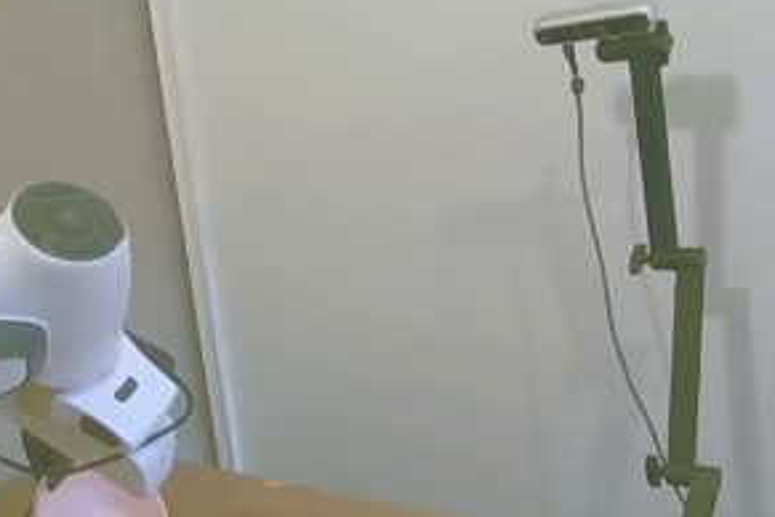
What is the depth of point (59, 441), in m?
0.815
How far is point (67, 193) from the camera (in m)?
0.655
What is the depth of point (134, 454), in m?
0.758
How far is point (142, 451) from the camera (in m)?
0.762
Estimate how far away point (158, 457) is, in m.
0.779
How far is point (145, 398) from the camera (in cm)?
75.4
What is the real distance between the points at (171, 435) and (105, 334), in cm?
12.8
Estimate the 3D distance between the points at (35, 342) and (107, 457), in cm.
16.9
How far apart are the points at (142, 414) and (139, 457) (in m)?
0.034
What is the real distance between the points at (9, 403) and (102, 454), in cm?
8.7
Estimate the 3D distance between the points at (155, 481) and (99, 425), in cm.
8.5
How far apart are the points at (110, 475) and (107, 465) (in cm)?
1.3
